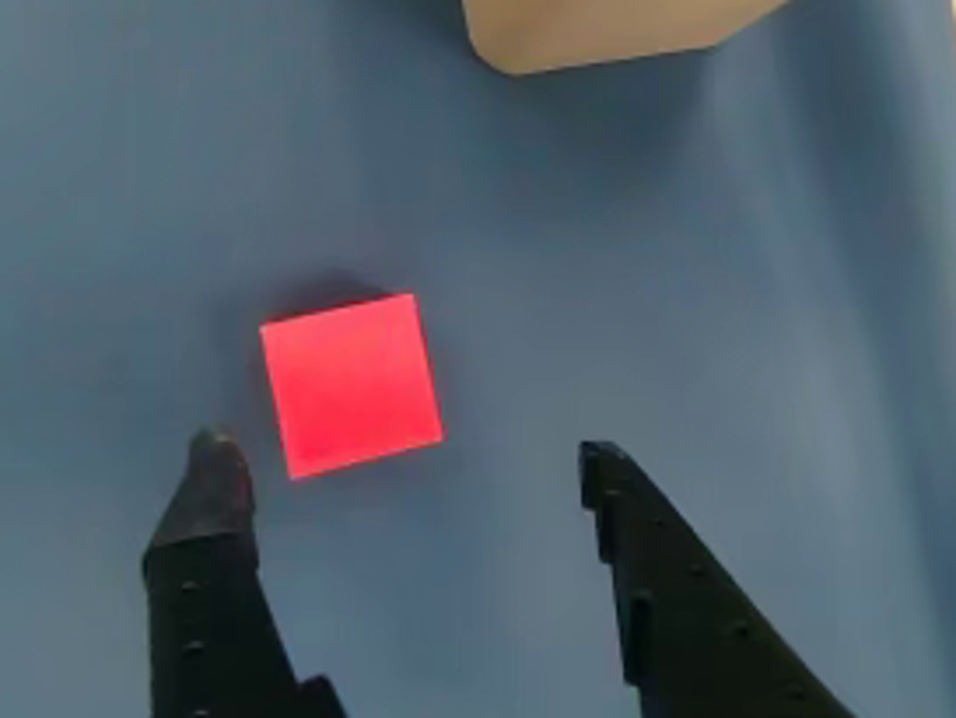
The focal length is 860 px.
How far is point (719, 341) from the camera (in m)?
0.229
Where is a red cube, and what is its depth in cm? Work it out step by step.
Position in the image: (341, 355)
Edge pixels: (274, 402), (428, 370)
Size in the image = √((428 − 274)² + (402 − 370)²) = 157 px
Real size ≈ 3.4 cm
Distance from the camera = focal length × real size / size in the image = 860 × 3.4 / 157 = 18.6 cm
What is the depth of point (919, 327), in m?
0.243
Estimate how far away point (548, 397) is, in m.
0.218
